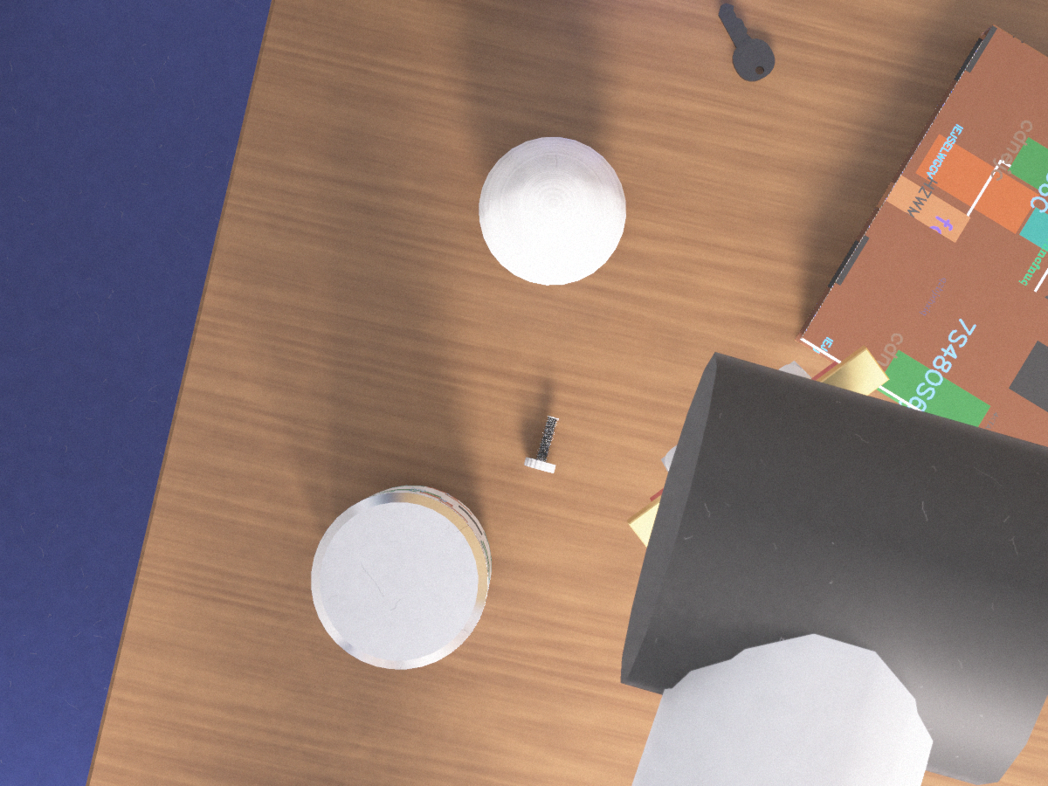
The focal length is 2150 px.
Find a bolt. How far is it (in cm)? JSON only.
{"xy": [544, 448], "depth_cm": 99.5}
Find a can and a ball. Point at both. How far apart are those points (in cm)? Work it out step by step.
Can: pixel (402, 576), depth ≈ 89.4 cm
Ball: pixel (552, 210), depth ≈ 93.9 cm
Gap across the image ≈ 16.8 cm
Depth gap = 93.9 - 89.4 = 4.5 cm
Distance = √(gap across the image² + depth gap²) = √(16.8² + 4.5²) = 17.4 cm
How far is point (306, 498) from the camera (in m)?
1.004
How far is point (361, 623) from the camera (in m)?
0.893
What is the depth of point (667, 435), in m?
1.005
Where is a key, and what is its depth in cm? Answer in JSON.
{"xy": [746, 47], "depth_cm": 100.4}
